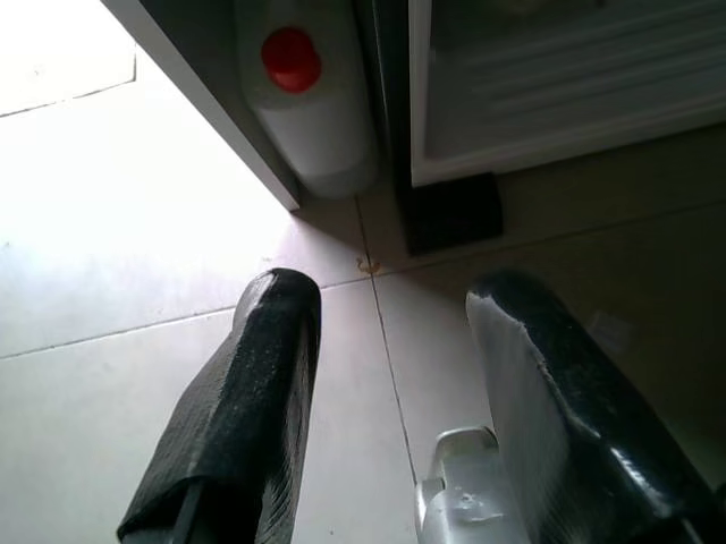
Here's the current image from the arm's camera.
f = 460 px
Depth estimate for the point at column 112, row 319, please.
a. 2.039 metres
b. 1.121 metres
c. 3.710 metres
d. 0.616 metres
d. 0.616 metres
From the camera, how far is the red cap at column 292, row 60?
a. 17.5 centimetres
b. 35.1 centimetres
b. 35.1 centimetres
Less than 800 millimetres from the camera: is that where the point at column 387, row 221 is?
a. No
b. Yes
b. Yes
